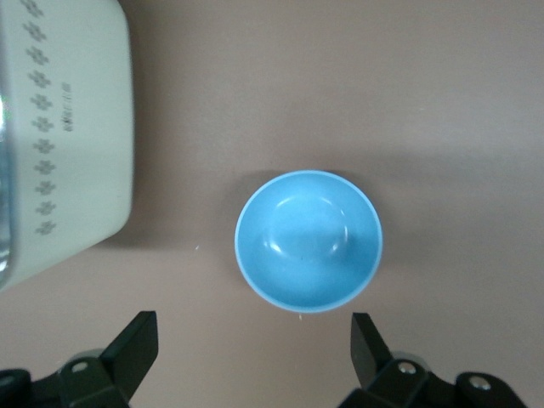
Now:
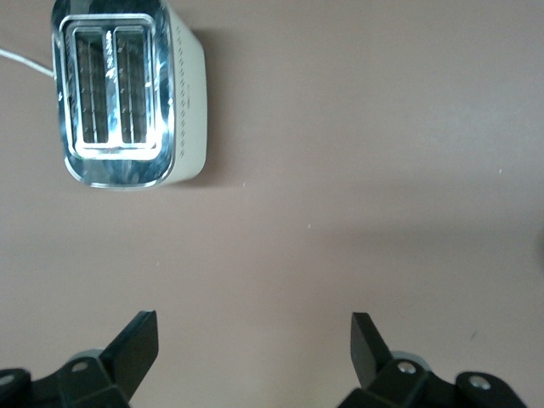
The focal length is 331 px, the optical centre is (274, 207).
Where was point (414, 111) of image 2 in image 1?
[488, 143]
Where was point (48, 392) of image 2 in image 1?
on the gripper
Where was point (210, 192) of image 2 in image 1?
[141, 258]
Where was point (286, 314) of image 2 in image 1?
out of view
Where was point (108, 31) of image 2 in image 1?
out of view
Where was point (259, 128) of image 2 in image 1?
[225, 158]
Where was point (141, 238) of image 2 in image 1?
[28, 324]
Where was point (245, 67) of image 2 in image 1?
[203, 51]
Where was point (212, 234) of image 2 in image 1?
hidden
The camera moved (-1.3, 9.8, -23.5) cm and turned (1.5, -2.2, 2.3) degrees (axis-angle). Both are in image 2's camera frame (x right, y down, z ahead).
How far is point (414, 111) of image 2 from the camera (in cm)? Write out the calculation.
Same point in image 1: (488, 143)
Lens distortion: small
Without the rotation = (488, 143) rotated by (-1.5, 2.2, -2.3) degrees = (503, 141)
Parallax in x = 503 − 414 = 89 px
Pixels from centre = 503 − 274 = 229 px
Depth = (focal length × move right − pixels from centre × move ahead) ÷ parallax = (331 × (-1.3) − 229 × (-23.5)) ÷ 89 = (-430.3 − (-5381.5)) ÷ 89 = 4951.2 ÷ 89 = 55.6 cm
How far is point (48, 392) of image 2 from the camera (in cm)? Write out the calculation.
Same point in image 1: it moves with the camera, so can't triangulate
Depth by eye ≈ 10.3 cm
